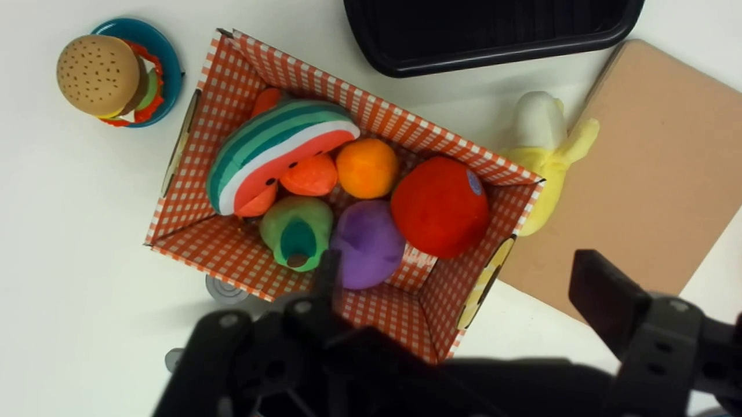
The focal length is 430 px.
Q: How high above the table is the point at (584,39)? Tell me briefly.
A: Its height is 1.0 in.
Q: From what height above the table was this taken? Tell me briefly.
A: It's 16.3 in up.
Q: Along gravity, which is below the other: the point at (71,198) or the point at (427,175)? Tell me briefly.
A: The point at (71,198) is lower.
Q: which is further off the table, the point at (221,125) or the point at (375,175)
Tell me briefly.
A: The point at (221,125) is higher.
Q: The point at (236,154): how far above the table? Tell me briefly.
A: Its height is 4.2 in.
